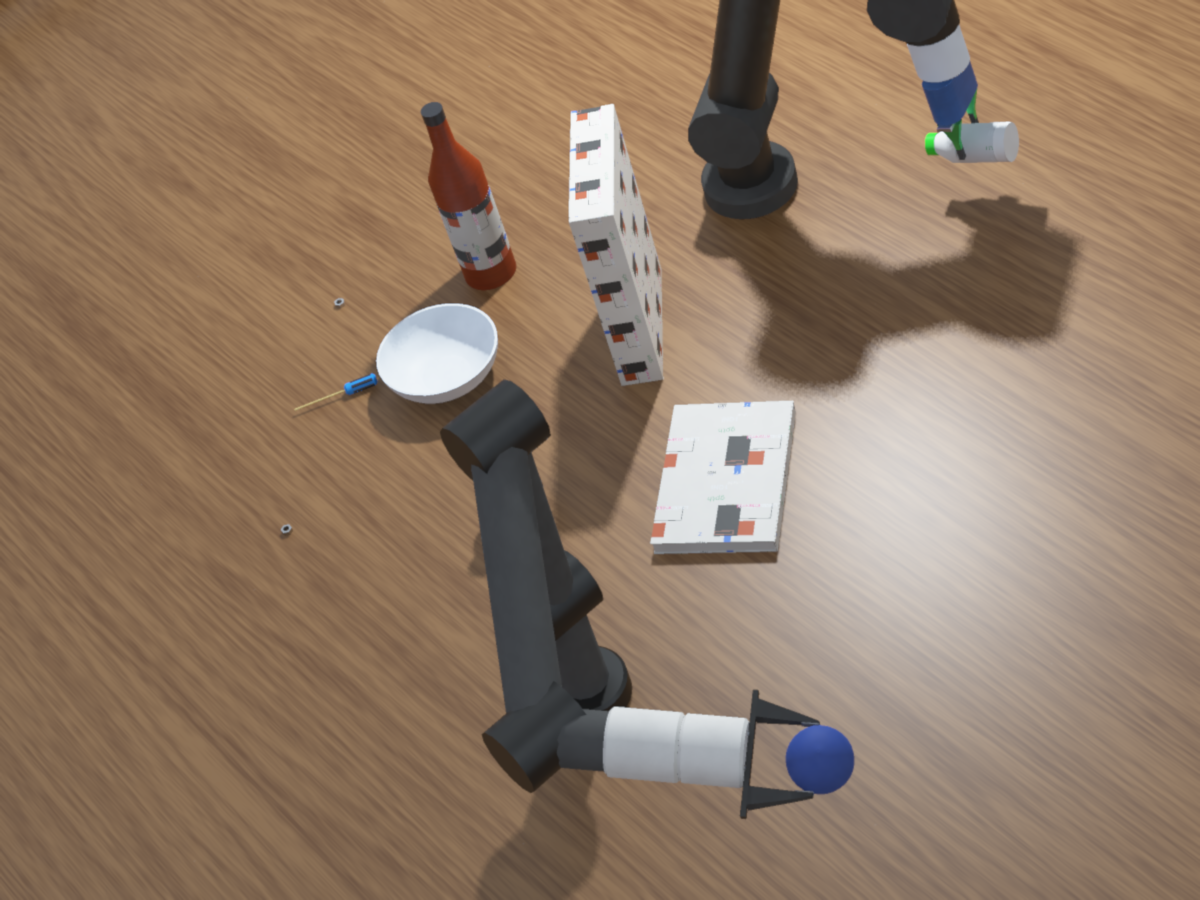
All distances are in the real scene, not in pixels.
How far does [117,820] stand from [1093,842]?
3.759 ft

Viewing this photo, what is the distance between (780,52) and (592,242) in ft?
2.351

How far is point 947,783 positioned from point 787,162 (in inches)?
40.46

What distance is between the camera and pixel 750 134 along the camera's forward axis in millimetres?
3105

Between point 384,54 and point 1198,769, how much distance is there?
71.08 inches

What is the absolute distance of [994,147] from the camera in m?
3.034

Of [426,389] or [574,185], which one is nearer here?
[574,185]

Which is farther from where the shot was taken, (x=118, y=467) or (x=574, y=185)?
(x=118, y=467)

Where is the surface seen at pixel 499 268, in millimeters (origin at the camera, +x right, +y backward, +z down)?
(-140, -3225, -252)

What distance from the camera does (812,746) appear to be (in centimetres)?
222.0

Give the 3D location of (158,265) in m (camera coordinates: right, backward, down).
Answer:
(-0.655, -3.445, -0.274)

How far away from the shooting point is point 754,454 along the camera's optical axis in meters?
2.905

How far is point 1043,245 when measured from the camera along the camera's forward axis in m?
3.059

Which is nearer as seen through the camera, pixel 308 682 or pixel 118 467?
pixel 308 682

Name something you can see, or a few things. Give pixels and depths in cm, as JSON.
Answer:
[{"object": "screwdriver", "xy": [351, 387], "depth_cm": 315.8}, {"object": "bottle", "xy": [467, 207], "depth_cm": 313.3}]

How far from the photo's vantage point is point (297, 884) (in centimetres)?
266.0

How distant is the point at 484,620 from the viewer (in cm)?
285.5

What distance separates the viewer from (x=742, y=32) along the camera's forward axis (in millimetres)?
2992
